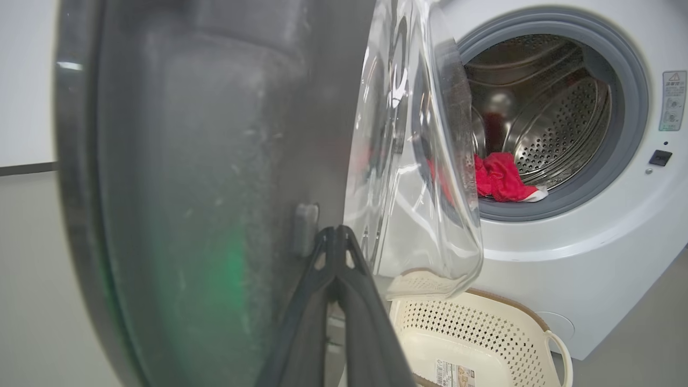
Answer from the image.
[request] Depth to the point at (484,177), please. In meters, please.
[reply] About 0.522 meters
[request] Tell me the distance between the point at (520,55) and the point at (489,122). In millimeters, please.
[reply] About 177 millimeters
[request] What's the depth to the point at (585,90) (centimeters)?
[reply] About 59.9 centimeters
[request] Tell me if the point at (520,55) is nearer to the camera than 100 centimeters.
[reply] Yes
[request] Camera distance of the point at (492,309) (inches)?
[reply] About 21.1 inches
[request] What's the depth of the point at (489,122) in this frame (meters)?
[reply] About 0.696 meters
